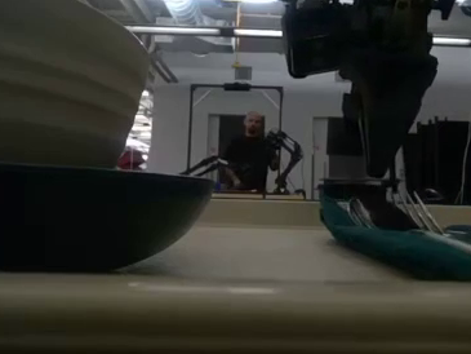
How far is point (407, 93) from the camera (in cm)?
28.2
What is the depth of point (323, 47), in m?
0.33
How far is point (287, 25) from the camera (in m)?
0.32
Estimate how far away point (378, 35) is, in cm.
29.2
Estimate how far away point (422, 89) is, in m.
0.28
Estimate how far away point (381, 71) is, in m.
0.29
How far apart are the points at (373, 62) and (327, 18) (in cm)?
5.3
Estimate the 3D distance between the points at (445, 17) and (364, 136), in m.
0.10
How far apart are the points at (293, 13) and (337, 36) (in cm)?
3.8
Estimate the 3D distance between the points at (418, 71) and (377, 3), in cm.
5.3
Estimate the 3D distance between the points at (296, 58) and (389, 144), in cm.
10.6
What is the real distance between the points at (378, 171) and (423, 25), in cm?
12.2
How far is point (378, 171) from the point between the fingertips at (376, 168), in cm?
0.7
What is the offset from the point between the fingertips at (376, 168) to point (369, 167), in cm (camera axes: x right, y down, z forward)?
-0.3, -0.1, 0.8
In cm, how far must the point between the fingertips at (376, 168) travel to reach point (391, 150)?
1.7
